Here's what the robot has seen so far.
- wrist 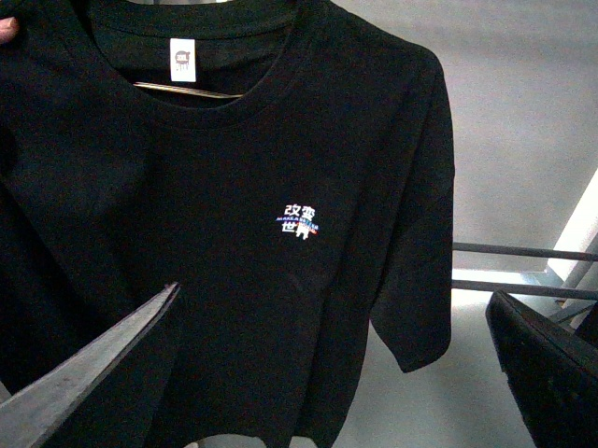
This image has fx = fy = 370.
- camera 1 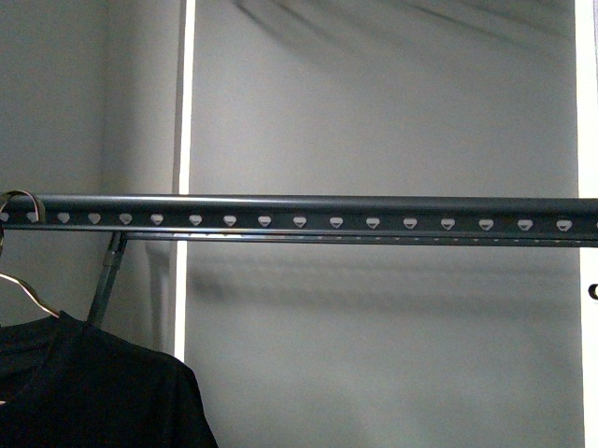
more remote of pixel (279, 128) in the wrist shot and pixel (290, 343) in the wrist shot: pixel (290, 343) in the wrist shot
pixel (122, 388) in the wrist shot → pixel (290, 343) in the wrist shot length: 36.4 centimetres
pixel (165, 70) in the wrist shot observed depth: 26.5 centimetres
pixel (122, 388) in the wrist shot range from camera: 7.3 centimetres
